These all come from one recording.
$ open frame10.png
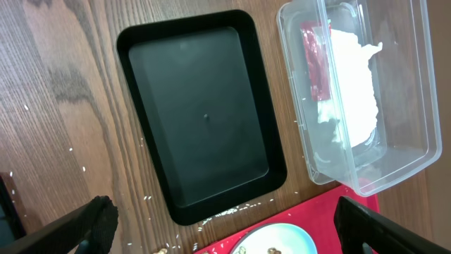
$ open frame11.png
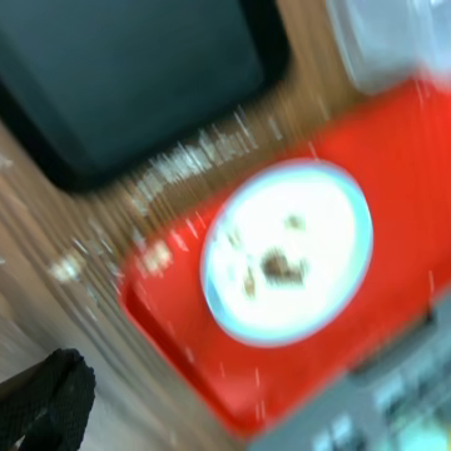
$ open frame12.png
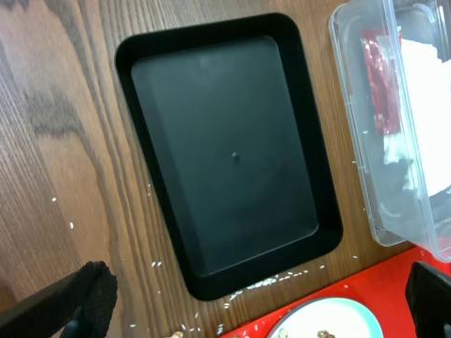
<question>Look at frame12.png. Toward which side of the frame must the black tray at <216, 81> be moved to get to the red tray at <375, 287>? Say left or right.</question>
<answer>right</answer>
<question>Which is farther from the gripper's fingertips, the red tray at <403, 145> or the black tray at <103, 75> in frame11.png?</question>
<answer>red tray</answer>
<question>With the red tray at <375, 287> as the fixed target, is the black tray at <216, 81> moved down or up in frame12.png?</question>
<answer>down</answer>
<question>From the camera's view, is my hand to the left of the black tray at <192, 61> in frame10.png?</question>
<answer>No.</answer>
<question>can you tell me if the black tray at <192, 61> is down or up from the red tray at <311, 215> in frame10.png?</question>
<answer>up</answer>
